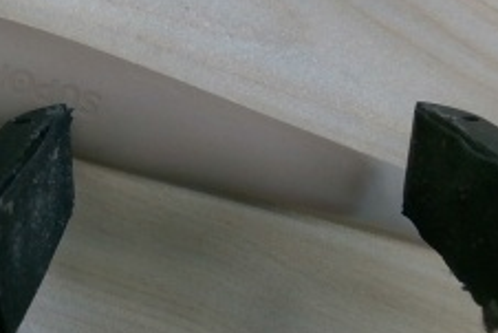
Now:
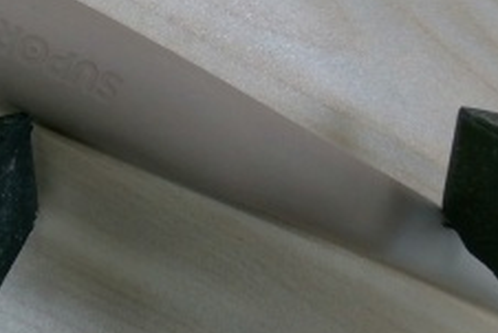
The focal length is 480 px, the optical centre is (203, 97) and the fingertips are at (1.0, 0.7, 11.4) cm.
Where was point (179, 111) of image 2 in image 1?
[157, 115]
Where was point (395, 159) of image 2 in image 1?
[357, 133]
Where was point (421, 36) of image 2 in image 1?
[363, 20]
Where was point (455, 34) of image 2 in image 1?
[392, 14]
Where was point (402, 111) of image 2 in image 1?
[356, 89]
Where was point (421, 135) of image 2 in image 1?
[377, 107]
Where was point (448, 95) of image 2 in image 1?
[395, 69]
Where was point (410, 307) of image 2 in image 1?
[394, 263]
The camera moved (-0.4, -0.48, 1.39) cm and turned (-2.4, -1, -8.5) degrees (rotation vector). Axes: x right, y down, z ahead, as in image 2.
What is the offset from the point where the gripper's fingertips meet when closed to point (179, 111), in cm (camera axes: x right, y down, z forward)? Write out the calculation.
In image 1: (157, 115)
Lens distortion: small
Without the rotation = (157, 115) rotated by (2.4, 1, 8.5) degrees = (165, 89)
Disparity in y = 89 - 111 = -22 px
Pixels from centre = 89 - 97 = -8 px
Depth = (focal length × move down - pixels from centre × move ahead) / disparity = (480 × (-0.48) - (-8) × 1.39) / (-22) = (-230.4 - (-11.12)) / (-22) = -219.28 / (-22) = 10.0 cm
Right of the camera = (x - centre x) × depth / focal length = (179 - 203) × 10.0 / 480 = -0.5 cm
Down from the camera = (y - centre y) × depth / focal length = (111 - 97) × 10.0 / 480 = 0.3 cm
Offset = (right, down, depth) - fingertips = (-0.5, 0.3, 10.0) - (1.0, 0.7, 11.4) = (-1.5, -0.4, -1.4) cm
Between the fingers? yes
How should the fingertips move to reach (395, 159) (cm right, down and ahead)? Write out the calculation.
In image 1: (357, 133)
Lens distortion: small
Without the rotation = (357, 133) rotated by (2.4, 1, 8.5) degrees = (360, 136)
Disparity in x = 360 - 395 = -35 px
Pixels from centre = 360 - 203 = 157 px
Depth = (focal length × move right - pixels from centre × move ahead) / disparity = (480 × (-0.4) - 157 × 1.39) / (-35) = (-192 - 218.23) / (-35) = -410.23 / (-35) = 11.7 cm
Right of the camera = (x - centre x) × depth / focal length = (395 - 203) × 11.7 / 480 = 4.7 cm
Down from the camera = (y - centre y) × depth / focal length = (159 - 97) × 11.7 / 480 = 1.5 cm
Offset = (right, down, depth) - fingertips = (4.7, 1.5, 11.7) - (1.0, 0.7, 11.4) = (3.7, 0.8, 0.3) cm
Between the fingers? maybe
